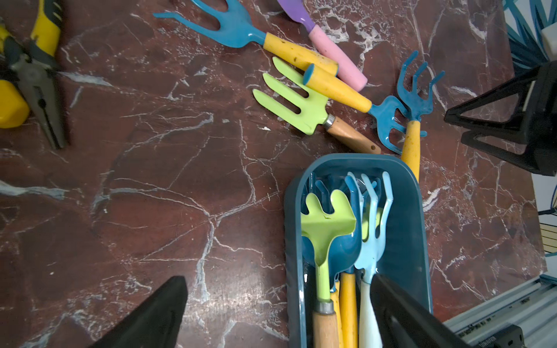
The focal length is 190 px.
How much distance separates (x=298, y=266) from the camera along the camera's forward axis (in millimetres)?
173

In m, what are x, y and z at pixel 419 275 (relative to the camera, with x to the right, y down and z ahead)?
(0.166, 0.112, 0.228)

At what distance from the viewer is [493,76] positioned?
0.440 metres

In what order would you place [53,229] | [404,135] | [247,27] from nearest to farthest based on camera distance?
[53,229]
[247,27]
[404,135]

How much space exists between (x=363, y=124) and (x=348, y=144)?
0.197 feet

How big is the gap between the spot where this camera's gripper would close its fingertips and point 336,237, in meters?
0.122

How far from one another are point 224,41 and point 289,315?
298 millimetres

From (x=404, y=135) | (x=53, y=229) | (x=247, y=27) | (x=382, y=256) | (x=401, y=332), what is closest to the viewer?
(x=401, y=332)

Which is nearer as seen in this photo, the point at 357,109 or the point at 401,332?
the point at 401,332

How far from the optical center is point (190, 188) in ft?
0.688

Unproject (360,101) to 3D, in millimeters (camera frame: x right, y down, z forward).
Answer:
(112, -91, 266)

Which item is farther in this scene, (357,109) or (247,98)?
(357,109)

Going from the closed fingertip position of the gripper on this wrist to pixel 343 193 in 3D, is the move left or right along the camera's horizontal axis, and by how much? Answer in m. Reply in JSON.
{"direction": "right", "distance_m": 0.062}

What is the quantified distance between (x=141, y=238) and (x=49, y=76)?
155 mm

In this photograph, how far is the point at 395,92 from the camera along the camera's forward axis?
0.329 metres

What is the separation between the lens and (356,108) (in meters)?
0.275

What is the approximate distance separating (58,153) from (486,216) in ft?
2.131

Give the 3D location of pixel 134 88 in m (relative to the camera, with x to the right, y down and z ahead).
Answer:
(-0.148, -0.081, 0.201)

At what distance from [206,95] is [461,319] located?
0.550m

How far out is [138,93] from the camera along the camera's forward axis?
0.660ft

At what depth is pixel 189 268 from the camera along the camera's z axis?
20.3 cm

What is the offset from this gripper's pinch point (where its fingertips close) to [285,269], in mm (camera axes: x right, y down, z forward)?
(9, 53, 130)

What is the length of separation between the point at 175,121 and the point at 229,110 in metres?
0.060

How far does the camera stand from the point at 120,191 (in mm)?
189

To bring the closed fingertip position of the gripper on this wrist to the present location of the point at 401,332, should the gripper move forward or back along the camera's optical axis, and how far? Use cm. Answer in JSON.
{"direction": "back", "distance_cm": 1.9}

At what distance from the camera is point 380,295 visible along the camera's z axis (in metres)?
0.088

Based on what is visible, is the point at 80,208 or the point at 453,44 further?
the point at 453,44
